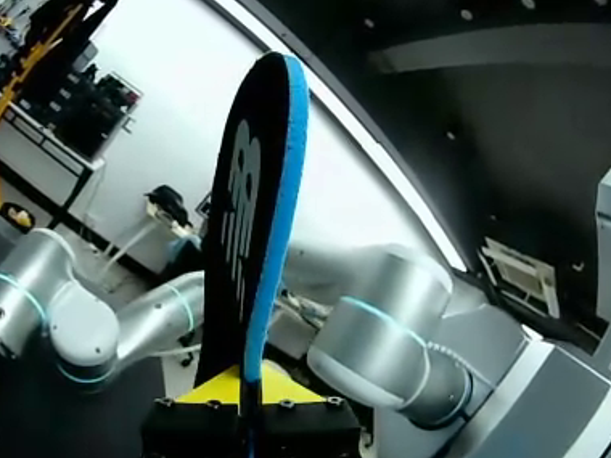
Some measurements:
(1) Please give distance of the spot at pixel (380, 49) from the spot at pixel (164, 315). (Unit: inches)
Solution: 114.5 inches
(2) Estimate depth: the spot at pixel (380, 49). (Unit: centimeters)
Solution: 266.3 centimeters
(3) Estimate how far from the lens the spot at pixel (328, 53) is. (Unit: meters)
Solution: 2.897 meters
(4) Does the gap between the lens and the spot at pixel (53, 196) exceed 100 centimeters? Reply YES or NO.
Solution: YES
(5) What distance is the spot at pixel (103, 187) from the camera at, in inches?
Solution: 103.1 inches
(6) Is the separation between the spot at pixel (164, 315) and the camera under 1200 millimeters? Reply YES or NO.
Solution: YES
